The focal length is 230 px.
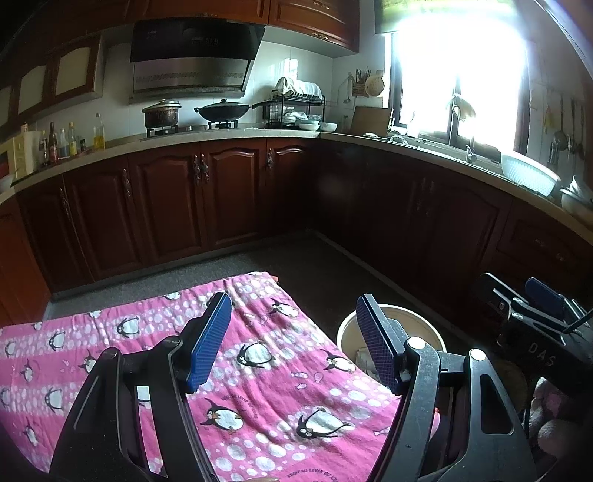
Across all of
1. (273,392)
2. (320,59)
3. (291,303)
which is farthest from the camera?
(320,59)

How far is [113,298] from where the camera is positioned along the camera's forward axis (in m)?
0.986

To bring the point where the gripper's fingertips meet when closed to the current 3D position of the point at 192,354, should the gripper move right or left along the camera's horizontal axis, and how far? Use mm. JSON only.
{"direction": "left", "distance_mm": 37}

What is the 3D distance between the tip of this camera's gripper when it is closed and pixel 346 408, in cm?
20.2

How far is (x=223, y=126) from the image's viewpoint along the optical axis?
131.9 cm

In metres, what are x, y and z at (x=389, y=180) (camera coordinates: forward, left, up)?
(1.079, -0.500, 0.323)

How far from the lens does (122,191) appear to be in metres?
0.910

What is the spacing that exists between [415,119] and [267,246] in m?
1.522

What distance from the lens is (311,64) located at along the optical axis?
5.461 feet

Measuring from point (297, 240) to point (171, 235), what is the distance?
896 millimetres

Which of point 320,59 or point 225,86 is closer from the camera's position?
point 225,86

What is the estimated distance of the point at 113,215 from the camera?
0.926 m

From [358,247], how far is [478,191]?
81.2 centimetres

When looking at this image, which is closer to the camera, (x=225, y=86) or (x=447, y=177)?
(x=447, y=177)

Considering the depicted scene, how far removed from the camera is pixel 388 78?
1417 millimetres

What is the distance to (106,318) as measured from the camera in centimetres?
31.6

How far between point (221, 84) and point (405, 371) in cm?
184.0

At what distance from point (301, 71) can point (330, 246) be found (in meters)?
1.599

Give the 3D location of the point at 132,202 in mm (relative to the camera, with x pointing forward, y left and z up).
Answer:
(969, 841, 212)

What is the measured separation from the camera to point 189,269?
4.326ft

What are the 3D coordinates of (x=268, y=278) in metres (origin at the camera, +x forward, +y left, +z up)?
(0.483, 0.052, -0.076)

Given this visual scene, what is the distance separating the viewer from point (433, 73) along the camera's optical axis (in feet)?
3.702

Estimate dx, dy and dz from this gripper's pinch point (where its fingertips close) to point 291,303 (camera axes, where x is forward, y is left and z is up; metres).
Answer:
(0.285, 0.002, -0.079)

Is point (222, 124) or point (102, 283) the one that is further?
point (222, 124)

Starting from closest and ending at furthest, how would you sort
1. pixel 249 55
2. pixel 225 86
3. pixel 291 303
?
1. pixel 291 303
2. pixel 249 55
3. pixel 225 86

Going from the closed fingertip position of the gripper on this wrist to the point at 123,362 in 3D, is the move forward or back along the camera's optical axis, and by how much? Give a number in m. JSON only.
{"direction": "back", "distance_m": 0.070}

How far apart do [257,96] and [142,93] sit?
921 mm
